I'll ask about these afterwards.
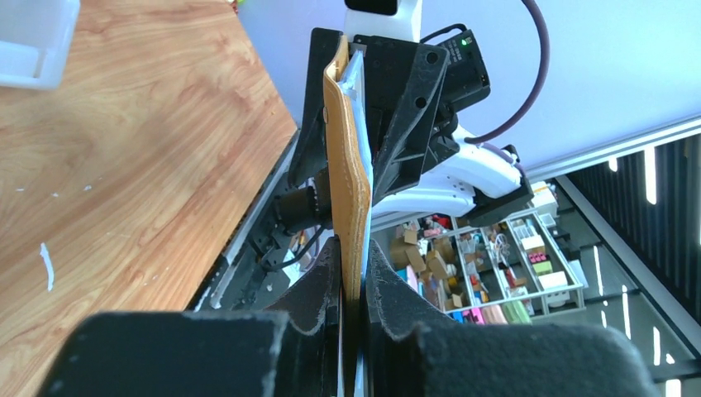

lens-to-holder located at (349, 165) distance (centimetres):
10
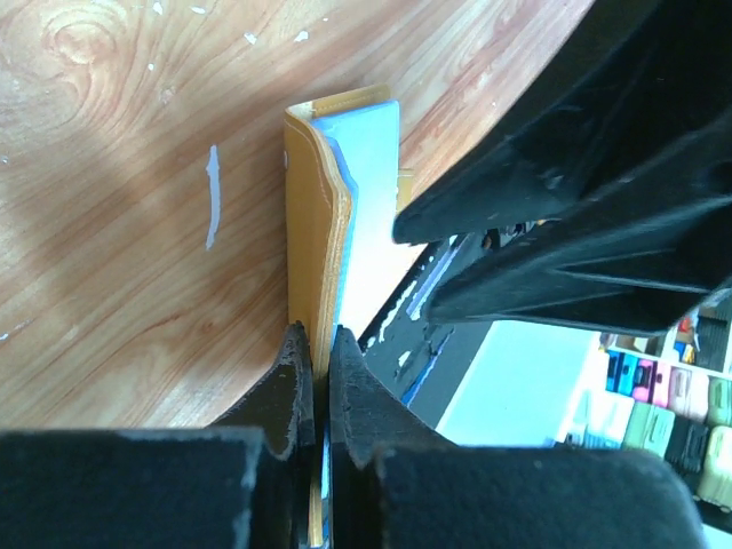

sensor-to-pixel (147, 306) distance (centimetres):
15
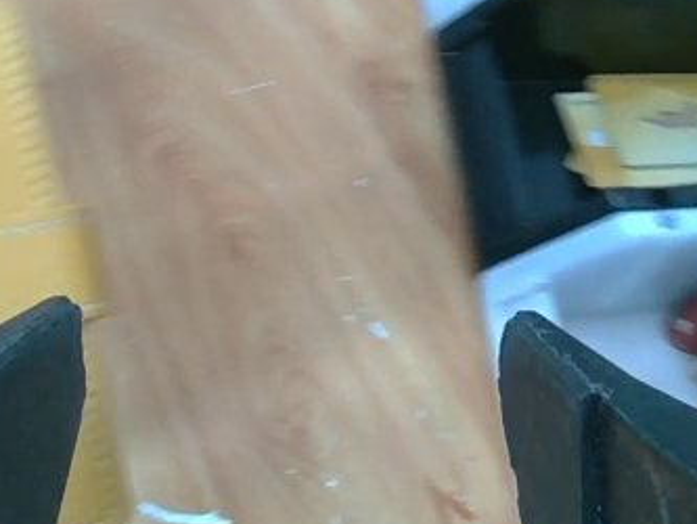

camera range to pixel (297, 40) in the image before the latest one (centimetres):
18
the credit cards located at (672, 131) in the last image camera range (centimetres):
42
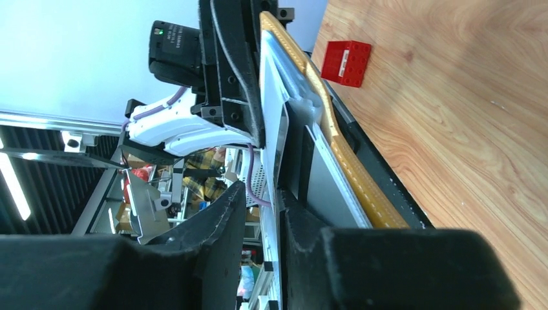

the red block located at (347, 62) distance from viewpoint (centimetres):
40
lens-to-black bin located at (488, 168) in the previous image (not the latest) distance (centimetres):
37
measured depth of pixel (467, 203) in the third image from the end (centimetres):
17
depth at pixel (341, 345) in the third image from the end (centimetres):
12
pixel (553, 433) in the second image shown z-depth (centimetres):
70
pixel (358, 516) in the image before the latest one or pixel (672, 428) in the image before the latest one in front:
pixel (672, 428) in the image before the latest one
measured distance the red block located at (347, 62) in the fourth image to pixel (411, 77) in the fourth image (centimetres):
11
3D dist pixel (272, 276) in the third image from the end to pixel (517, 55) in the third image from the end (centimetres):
27
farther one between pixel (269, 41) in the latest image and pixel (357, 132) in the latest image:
pixel (357, 132) in the latest image
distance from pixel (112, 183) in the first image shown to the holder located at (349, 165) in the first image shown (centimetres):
30
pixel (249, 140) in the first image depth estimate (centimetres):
56
